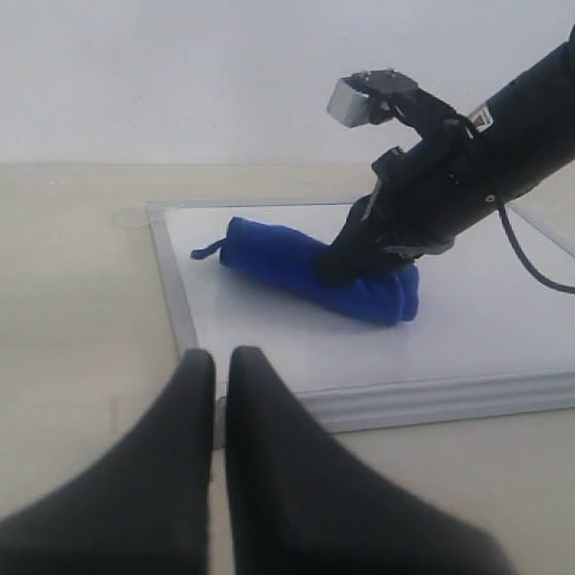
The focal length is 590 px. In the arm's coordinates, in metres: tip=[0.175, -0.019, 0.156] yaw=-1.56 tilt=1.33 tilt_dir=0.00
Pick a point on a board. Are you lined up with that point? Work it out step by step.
Board: pixel (478, 337)
Going straight down, the gripper lands: below the picture
Gap right in the picture ≈ 0.200 m
Gap up in the picture ≈ 0.250 m
Picture right, in the arm's axes = (cos(yaw), sin(yaw)) = (cos(-1.56), sin(-1.56)) = (0.011, -1.000)
Picture up, in the arm's axes = (-sin(yaw), cos(yaw)) = (1.000, 0.011)
Move = gap right × picture right + gap up × picture up = 0.200 × (0.011, -1.000) + 0.250 × (1.000, 0.011) = (0.252, -0.197) m
Goal = tip + move = (0.175, -0.019) + (0.252, -0.197) = (0.427, -0.216) m
Distance to move = √(0.252² + (-0.197)²) = 0.320 m
Lined up (within 0.02 m)? 0.320 ≥ 0.02, so no
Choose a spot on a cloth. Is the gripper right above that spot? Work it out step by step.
Cloth: pixel (310, 268)
Going straight down, the gripper lands: below the picture
Gap right in the picture ≈ 0.074 m
Gap up in the picture ≈ 0.282 m
Picture right, in the arm's axes = (cos(yaw), sin(yaw)) = (cos(-1.56), sin(-1.56)) = (0.011, -1.000)
Picture up, in the arm's axes = (-sin(yaw), cos(yaw)) = (1.000, 0.011)
Move = gap right × picture right + gap up × picture up = 0.074 × (0.011, -1.000) + 0.282 × (1.000, 0.011) = (0.283, -0.071) m
Goal = tip + move = (0.175, -0.019) + (0.283, -0.071) = (0.458, -0.090) m
Distance to move = √(0.283² + (-0.071)²) = 0.292 m
Lined up (within 0.02 m)? 0.292 ≥ 0.02, so no
